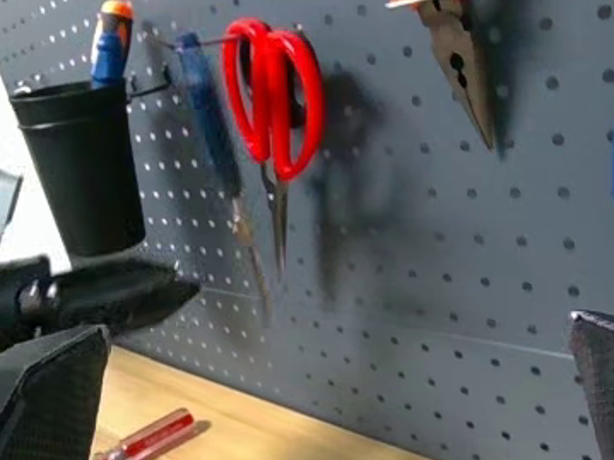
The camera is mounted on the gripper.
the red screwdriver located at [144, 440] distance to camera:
54 cm
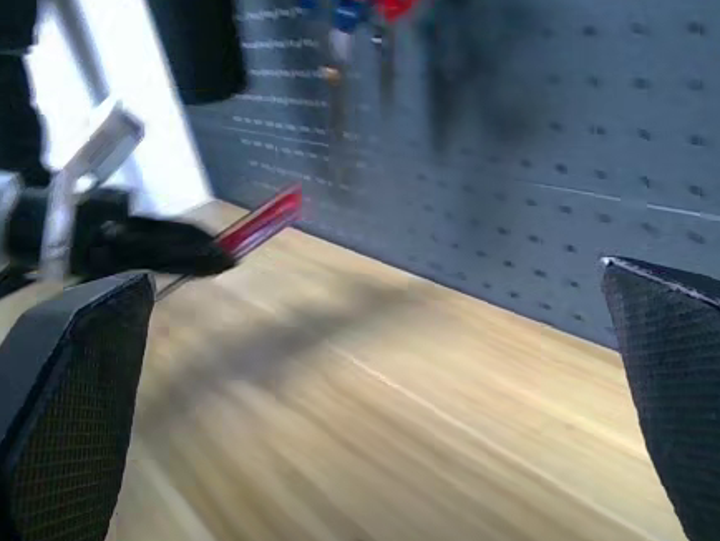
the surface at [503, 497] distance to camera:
33 cm
